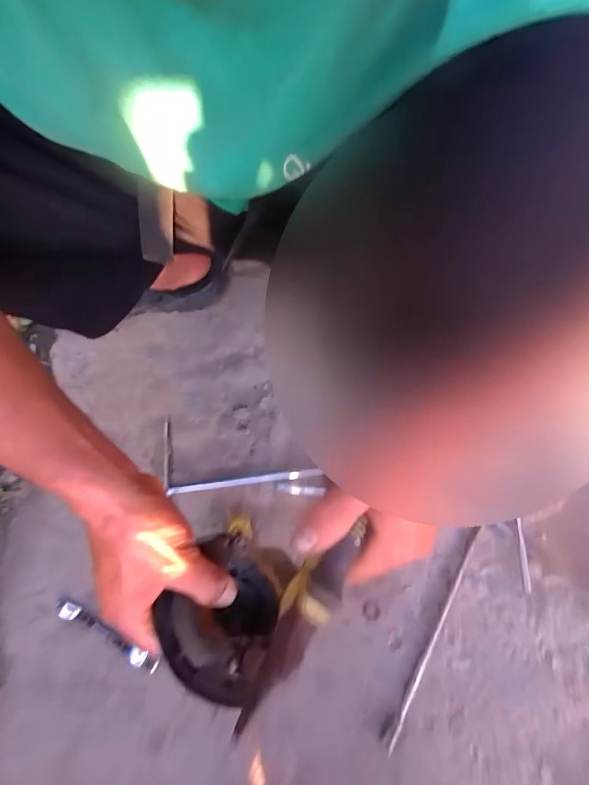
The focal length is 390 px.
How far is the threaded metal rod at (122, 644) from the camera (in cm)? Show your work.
Opposite edges: (57, 603), (157, 668)
Real size ≈ 13.4 cm
Size in the image = √((157 − 57)² + (668 − 603)²) = 119 px
Depth = focal length × real size ÷ size in the image = 390 × 13.4 ÷ 119 = 43.9 cm
